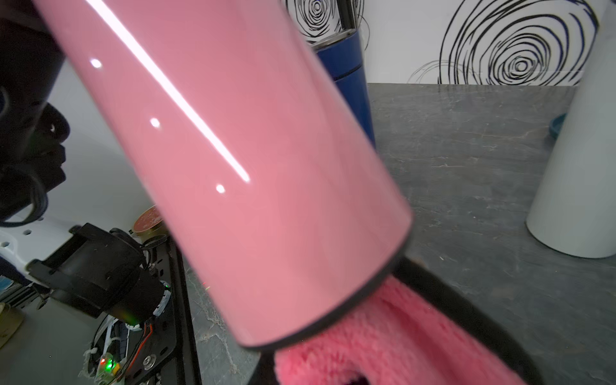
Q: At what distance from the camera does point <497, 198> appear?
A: Approximately 11.0 inches.
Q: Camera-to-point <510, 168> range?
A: Maybe 11.9 inches.
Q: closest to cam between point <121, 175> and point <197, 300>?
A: Point <197, 300> is closer to the camera.
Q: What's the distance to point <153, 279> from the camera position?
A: Around 13.1 inches.
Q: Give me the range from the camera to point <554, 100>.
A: Around 14.4 inches.
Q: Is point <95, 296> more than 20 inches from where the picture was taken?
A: no
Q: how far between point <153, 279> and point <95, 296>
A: About 3.1 inches apart.
